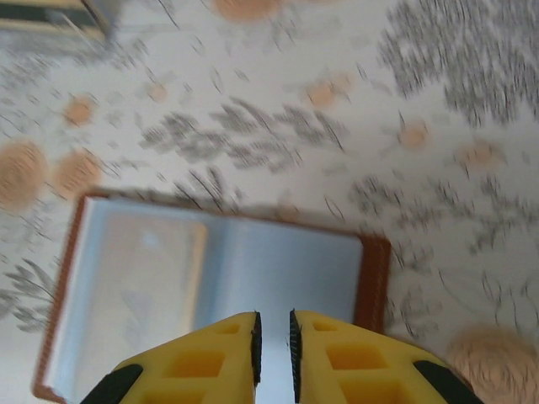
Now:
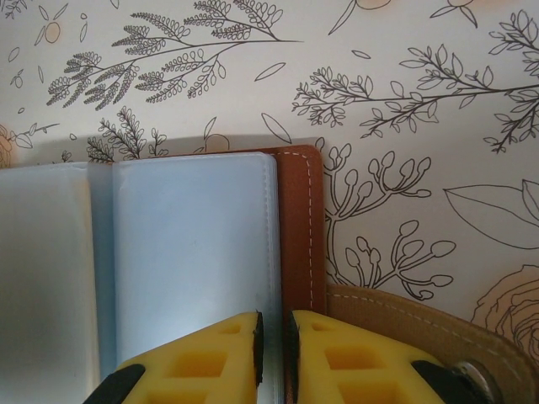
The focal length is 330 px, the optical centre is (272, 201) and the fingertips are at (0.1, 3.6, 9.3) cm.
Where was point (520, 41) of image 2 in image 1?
[490, 190]
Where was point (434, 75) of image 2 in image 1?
[441, 199]
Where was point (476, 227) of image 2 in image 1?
[455, 297]
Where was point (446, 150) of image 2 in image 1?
[443, 246]
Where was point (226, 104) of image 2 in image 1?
[299, 185]
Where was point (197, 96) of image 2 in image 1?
[278, 173]
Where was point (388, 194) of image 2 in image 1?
[404, 267]
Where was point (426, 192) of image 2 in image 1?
[428, 270]
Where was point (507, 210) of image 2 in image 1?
[473, 290]
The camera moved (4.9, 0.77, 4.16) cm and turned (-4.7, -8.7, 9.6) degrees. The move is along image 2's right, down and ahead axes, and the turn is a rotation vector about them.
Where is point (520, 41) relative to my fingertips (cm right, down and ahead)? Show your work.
Match in image 1: (490, 190)
Lens distortion: small
Without the rotation = (490, 190) rotated by (4.7, 8.7, -9.6) degrees = (565, 114)
Parallax in y = 114 - 41 = 73 px
Pixels from centre = 114 - 201 = -87 px
Depth = (focal length * move down - pixels from centre * move ahead) / parallax = (330 * 0.77 - (-87) * 4.16) / 73 = (254.1 - (-361.92)) / 73 = 616.02 / 73 = 8.4 cm
Right of the camera = (x - centre x) * depth / focal length = (520 - 272) * 8.4 / 330 = 6.3 cm
Down from the camera = (y - centre y) * depth / focal length = (41 - 201) * 8.4 / 330 = -4.1 cm
From the fingertips = (right, down, depth) - fingertips = (6.3, -4.1, 8.4) - (0.1, 3.6, 9.3) = (6.2, -7.7, -0.9) cm
Would the fingertips close on that exact spot? no
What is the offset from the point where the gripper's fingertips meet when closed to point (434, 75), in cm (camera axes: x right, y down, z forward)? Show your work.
Match in image 1: (441, 199)
Lens distortion: small
Without the rotation = (441, 199) rotated by (4.7, 8.7, -9.6) degrees = (506, 135)
Parallax in x = 506 - 434 = 72 px
Pixels from centre = 506 - 272 = 234 px
Depth = (focal length * move right - pixels from centre * move ahead) / parallax = (330 * 4.9 - 234 * 4.16) / 72 = (1617 - 973.44) / 72 = 643.56 / 72 = 8.9 cm
Right of the camera = (x - centre x) * depth / focal length = (434 - 272) * 8.9 / 330 = 4.4 cm
Down from the camera = (y - centre y) * depth / focal length = (75 - 201) * 8.9 / 330 = -3.4 cm
From the fingertips = (right, down, depth) - fingertips = (4.4, -3.4, 8.9) - (0.1, 3.6, 9.3) = (4.3, -7.0, -0.4) cm
Would the fingertips close on that exact spot? no
